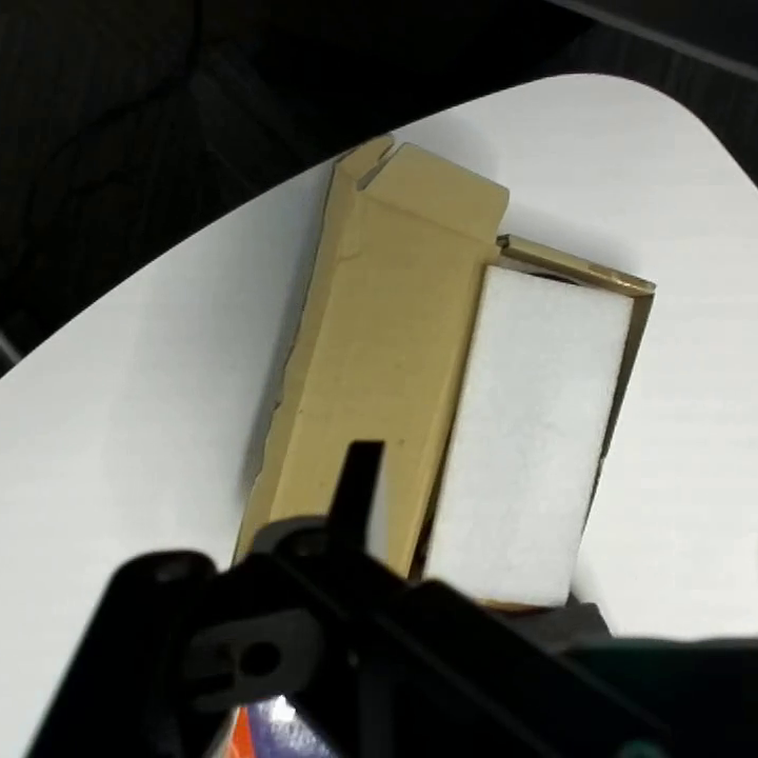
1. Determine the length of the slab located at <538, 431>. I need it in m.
0.228 m.
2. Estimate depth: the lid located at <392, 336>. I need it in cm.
49.4 cm.
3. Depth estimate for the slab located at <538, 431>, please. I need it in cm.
54.1 cm.
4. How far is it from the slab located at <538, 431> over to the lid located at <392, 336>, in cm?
12.7 cm.
